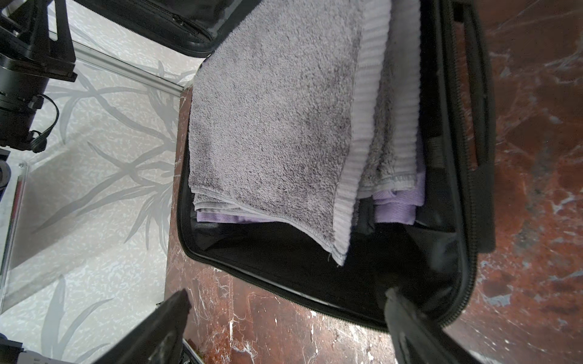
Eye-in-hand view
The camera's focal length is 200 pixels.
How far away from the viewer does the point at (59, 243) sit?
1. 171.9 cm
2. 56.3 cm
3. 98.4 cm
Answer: 2.
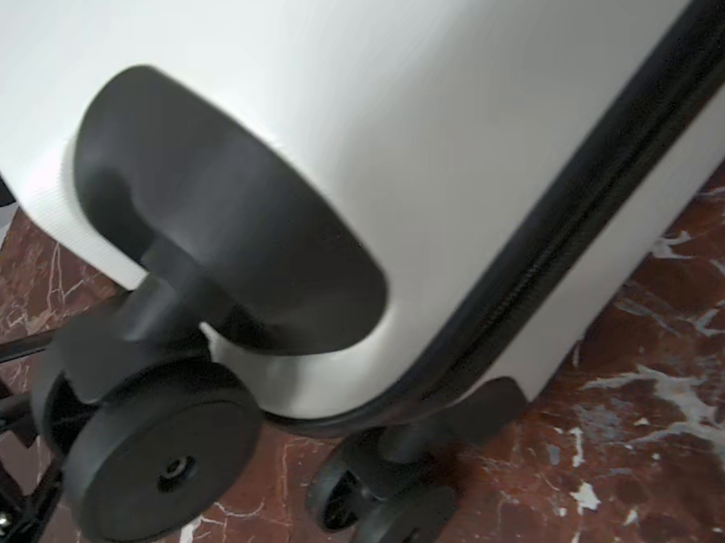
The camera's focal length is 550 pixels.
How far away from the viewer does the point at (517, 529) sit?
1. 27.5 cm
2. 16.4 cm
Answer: 1.
